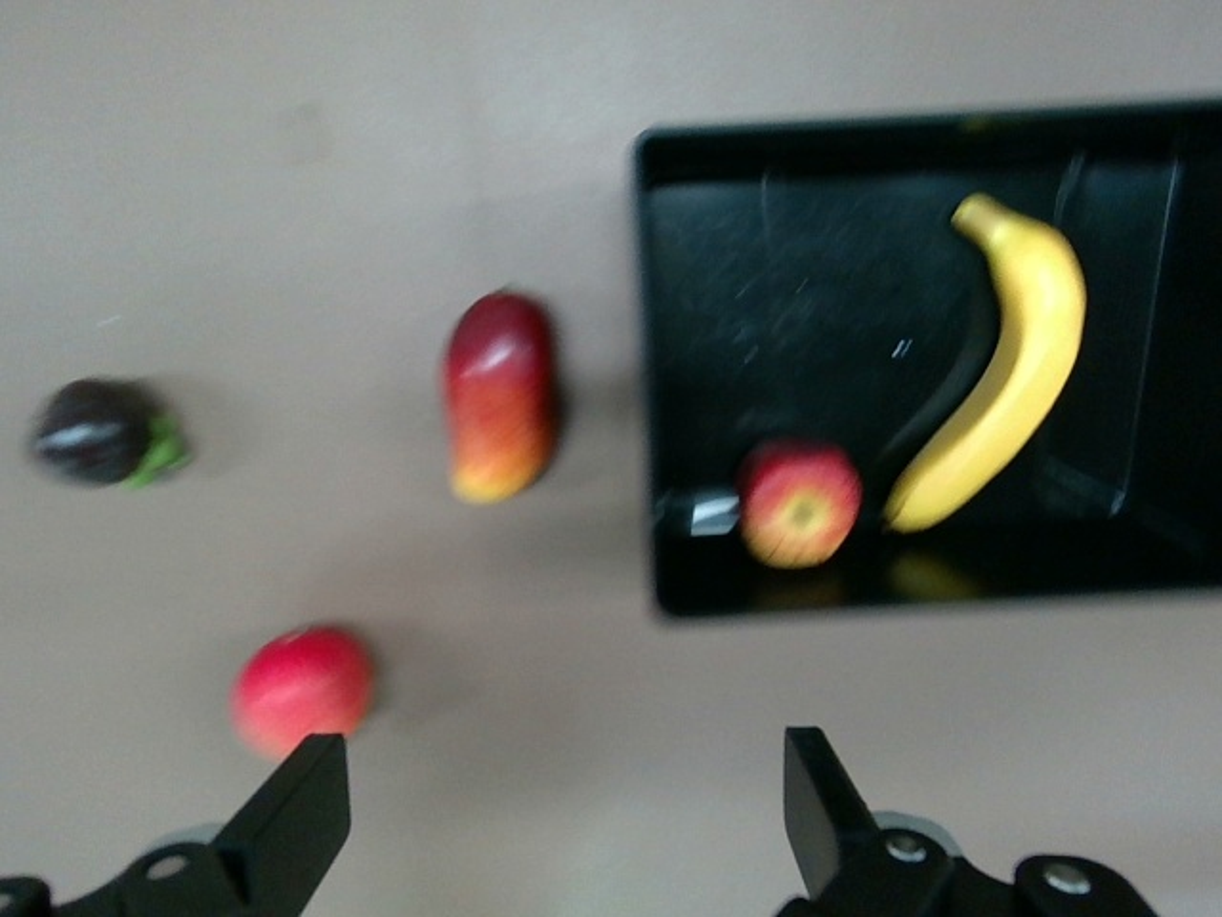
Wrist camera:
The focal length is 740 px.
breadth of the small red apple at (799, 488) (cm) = 6.6
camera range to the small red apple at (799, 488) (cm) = 40.4
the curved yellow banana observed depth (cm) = 39.5
